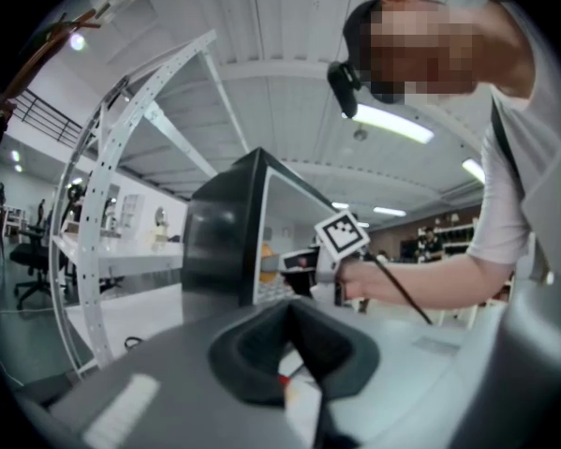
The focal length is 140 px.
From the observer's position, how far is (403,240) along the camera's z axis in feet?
12.969

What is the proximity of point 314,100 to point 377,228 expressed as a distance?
5037 millimetres

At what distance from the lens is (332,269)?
191 millimetres

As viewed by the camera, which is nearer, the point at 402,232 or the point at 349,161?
the point at 349,161

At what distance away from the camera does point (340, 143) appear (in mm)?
2060

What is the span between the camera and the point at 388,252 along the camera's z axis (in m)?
4.296

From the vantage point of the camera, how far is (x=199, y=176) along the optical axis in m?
0.663

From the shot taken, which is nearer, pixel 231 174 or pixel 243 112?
pixel 231 174

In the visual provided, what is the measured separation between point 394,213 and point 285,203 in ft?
16.991

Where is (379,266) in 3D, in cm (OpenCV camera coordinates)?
(15.5, 6.6, 18.7)

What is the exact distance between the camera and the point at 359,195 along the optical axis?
3.671 meters

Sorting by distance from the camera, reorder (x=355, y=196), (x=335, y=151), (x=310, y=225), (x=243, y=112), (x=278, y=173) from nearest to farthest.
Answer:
(x=278, y=173) < (x=310, y=225) < (x=243, y=112) < (x=335, y=151) < (x=355, y=196)

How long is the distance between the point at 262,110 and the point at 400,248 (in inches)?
219.72

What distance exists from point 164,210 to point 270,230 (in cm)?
399.9

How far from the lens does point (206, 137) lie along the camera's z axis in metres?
0.903

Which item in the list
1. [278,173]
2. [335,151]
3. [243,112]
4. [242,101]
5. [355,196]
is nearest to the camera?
[278,173]

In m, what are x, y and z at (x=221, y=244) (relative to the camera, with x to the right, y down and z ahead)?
(-0.090, 0.030, 0.206)

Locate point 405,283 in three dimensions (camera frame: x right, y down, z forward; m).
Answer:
(0.178, 0.083, 0.149)

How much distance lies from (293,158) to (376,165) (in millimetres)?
1694

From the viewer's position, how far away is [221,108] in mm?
641

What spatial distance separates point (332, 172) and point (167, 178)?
279.0 centimetres

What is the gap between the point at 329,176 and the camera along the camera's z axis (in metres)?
2.996
